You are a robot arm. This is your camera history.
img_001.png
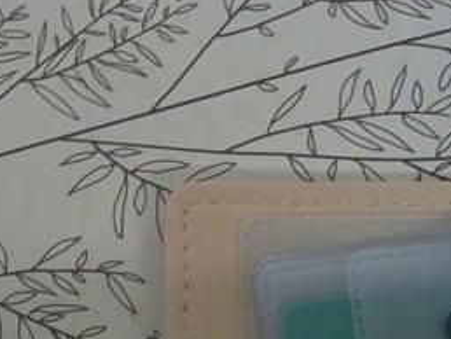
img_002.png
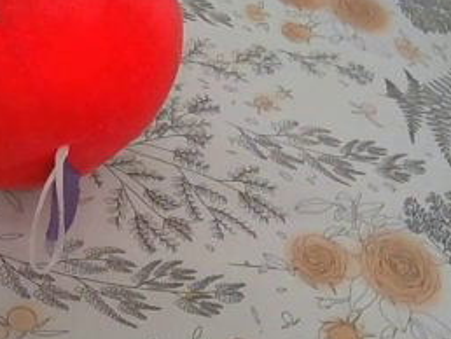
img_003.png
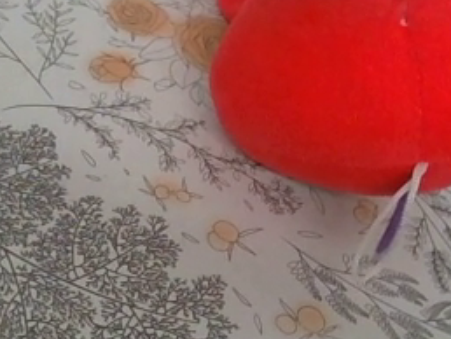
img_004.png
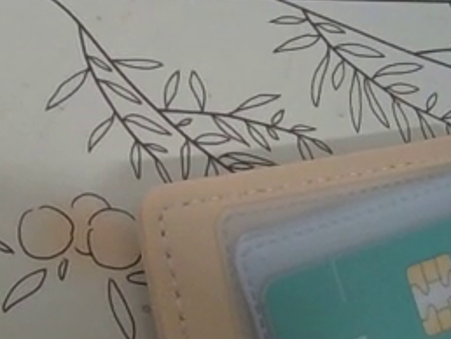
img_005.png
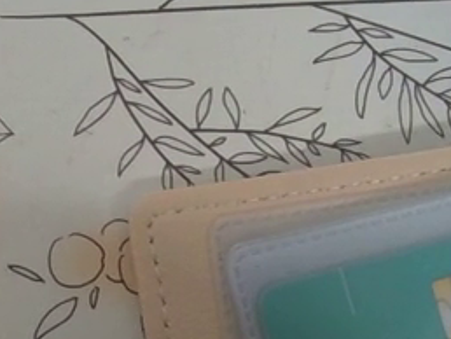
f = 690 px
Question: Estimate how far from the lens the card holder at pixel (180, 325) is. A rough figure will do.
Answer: approximately 4 inches

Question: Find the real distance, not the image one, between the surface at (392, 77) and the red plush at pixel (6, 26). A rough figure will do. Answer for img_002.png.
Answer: approximately 11 inches

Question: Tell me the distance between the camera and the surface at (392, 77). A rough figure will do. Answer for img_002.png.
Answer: approximately 17 inches

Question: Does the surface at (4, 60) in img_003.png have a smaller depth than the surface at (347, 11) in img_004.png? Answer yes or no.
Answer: no

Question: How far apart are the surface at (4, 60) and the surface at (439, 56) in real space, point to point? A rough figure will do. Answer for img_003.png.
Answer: approximately 7 inches

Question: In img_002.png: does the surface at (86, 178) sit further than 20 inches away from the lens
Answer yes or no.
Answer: no

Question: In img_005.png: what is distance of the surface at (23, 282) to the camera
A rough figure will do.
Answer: approximately 4 inches

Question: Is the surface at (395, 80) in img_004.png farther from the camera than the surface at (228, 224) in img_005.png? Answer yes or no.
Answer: yes

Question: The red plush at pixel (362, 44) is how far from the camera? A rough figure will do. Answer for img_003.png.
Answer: approximately 10 inches

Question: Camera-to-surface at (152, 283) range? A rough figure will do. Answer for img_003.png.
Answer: approximately 10 inches

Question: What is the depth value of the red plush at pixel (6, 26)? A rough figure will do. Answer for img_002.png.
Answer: approximately 9 inches

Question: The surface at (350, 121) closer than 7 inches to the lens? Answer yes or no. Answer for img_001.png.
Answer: yes

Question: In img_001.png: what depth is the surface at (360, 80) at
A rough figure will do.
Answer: approximately 5 inches

